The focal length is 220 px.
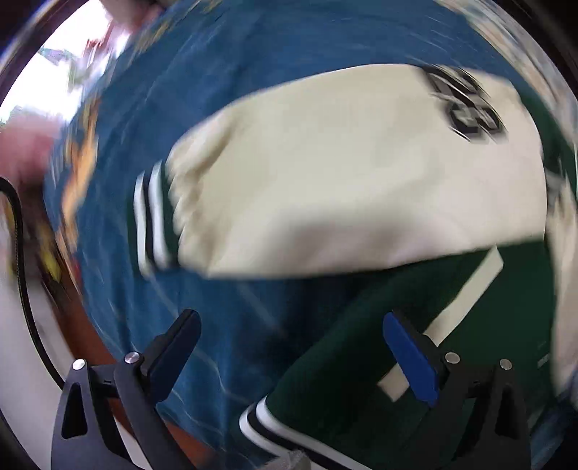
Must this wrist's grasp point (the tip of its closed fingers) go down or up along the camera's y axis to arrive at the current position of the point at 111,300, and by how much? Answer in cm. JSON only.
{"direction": "down", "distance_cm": 3.3}

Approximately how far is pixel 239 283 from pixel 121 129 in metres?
0.253

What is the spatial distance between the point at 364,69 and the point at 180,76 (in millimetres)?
216

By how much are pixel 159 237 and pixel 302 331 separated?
145 mm

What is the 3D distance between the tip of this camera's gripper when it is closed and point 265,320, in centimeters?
4.3

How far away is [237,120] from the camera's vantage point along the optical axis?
0.586 ft

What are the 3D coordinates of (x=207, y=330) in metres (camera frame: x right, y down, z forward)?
(-0.072, 0.075, 0.169)

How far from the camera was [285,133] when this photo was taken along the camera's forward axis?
6.70 inches

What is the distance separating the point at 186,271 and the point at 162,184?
8.6 cm

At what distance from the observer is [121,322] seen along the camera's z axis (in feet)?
0.607

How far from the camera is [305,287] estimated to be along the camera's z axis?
0.158 meters

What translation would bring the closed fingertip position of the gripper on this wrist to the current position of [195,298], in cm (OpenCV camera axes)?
(-8.2, 1.3, 4.2)

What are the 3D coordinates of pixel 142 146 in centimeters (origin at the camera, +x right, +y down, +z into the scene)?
(-16.8, -10.7, 19.2)

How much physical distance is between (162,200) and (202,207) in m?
0.046

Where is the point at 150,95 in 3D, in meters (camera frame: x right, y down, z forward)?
(-0.182, -0.187, 0.195)

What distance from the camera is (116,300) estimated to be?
0.185m

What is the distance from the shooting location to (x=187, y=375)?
6.71 inches

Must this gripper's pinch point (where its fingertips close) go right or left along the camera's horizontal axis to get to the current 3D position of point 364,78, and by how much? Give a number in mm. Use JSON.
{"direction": "right", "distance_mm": 70}

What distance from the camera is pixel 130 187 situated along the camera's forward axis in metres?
0.190

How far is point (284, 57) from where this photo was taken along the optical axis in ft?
0.600

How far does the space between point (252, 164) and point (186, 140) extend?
77 millimetres

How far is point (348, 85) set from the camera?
0.542 ft
